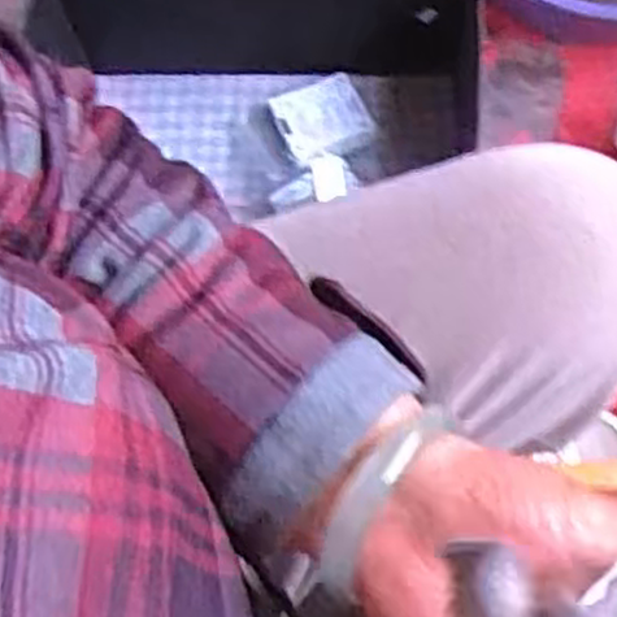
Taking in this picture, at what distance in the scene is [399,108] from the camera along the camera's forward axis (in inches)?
41.07

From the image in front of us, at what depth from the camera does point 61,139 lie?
352 mm

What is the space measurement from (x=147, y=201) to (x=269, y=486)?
0.119 metres

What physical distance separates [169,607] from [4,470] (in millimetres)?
70

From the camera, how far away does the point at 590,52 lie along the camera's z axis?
0.973 m

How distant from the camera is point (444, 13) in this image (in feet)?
2.977

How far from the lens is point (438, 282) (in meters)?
0.435

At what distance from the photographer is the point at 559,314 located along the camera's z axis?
16.76 inches

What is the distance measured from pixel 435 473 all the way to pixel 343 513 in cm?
3.4

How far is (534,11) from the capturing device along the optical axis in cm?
95.4

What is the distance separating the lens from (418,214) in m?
0.444

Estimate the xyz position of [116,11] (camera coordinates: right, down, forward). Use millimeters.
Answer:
(-194, -302, 946)

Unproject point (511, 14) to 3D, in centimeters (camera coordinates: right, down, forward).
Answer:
(21.0, -30.5, 96.4)

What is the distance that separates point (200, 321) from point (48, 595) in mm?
115

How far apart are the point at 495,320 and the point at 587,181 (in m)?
0.075

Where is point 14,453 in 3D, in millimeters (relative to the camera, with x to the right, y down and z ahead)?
(-79, 38, 268)

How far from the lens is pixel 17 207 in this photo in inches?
13.06
